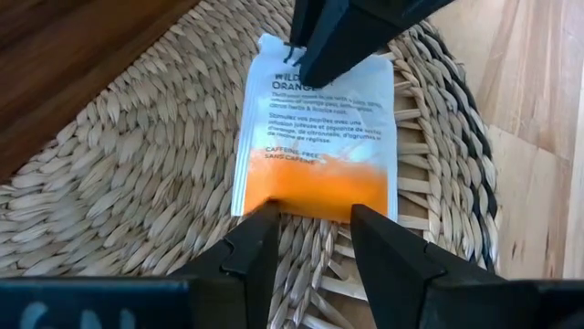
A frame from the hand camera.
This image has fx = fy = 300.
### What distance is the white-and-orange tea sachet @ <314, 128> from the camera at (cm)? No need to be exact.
It's 12 cm away.

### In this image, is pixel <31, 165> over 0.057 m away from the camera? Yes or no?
Yes.

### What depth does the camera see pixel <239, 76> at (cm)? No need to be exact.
13 cm or so.

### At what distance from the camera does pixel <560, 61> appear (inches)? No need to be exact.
About 7 in.

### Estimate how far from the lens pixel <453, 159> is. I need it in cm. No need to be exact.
Pixel <453, 159> sits about 13 cm away.

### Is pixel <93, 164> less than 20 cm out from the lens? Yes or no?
Yes.

